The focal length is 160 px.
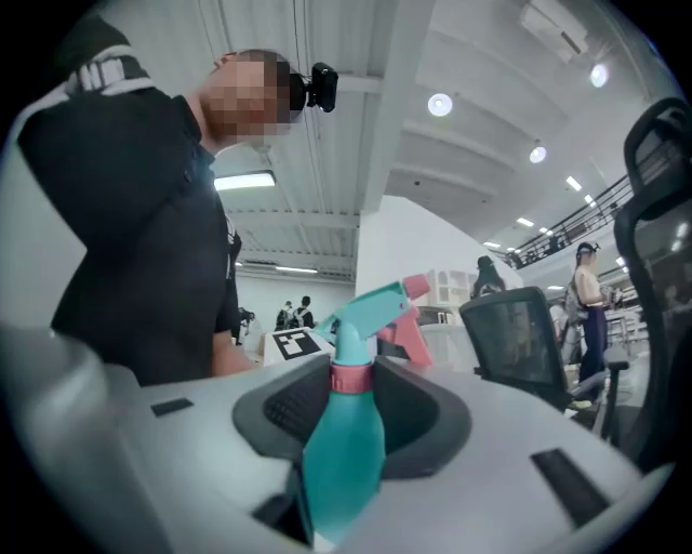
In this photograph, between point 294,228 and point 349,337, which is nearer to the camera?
point 349,337

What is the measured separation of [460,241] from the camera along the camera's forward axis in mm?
3041

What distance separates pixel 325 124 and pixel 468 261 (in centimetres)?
329.1

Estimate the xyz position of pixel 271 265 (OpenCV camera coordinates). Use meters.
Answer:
(-2.508, -0.320, 4.752)

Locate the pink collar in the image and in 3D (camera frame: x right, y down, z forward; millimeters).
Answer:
(351, 378), at (-1, 68, 98)

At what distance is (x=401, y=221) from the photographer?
3060 millimetres

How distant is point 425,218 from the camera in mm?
3168

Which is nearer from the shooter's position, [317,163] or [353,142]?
[353,142]

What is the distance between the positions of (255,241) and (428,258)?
401.5 cm

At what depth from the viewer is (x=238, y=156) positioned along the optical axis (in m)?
1.472

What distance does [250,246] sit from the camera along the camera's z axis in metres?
4.039

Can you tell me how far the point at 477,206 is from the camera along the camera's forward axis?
472.6 cm

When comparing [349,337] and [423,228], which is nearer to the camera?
[349,337]

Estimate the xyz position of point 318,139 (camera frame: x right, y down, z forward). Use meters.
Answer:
(-0.357, -1.416, 1.383)

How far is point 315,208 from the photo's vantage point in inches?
98.09

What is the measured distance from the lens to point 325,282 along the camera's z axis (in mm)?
4940

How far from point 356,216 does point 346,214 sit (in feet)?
0.551

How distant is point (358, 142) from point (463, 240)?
289.3 cm

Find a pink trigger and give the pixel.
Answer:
[410,339]
